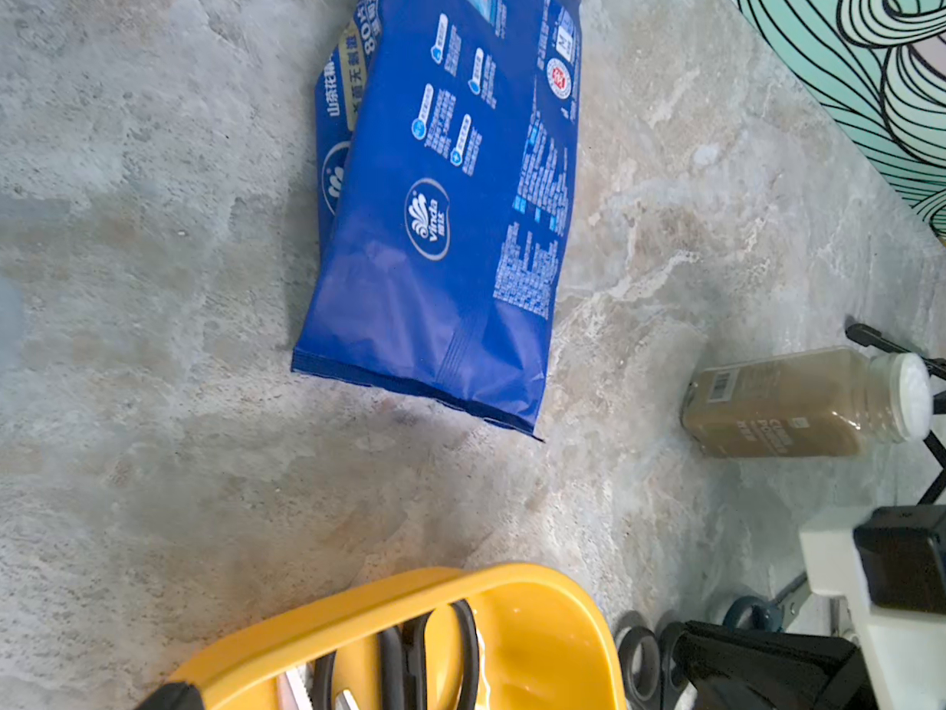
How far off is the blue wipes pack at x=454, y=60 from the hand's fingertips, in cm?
20.3 cm from the fingertips.
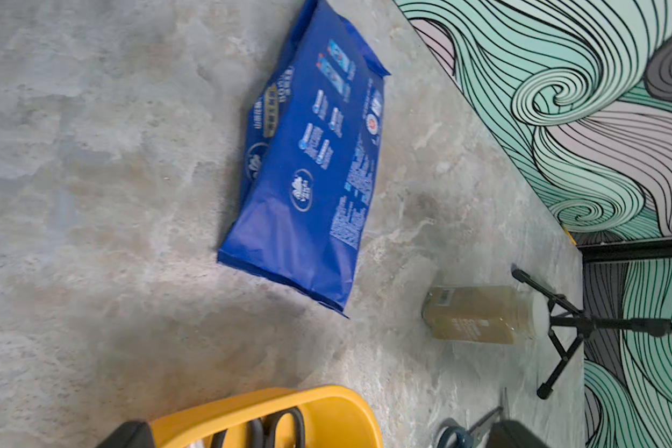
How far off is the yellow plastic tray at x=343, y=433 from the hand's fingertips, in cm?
16.0 cm from the fingertips.
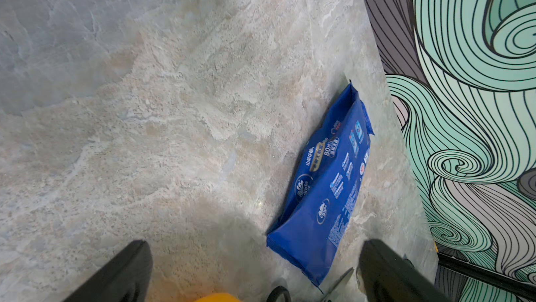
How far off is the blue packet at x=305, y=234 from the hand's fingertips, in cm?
16.8 cm from the fingertips.
